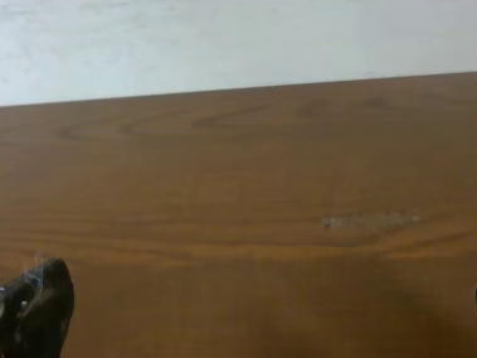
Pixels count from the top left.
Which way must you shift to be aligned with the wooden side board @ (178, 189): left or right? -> Left.
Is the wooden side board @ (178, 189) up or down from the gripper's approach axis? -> Down.
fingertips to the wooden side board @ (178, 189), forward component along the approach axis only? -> About 0.291 metres.
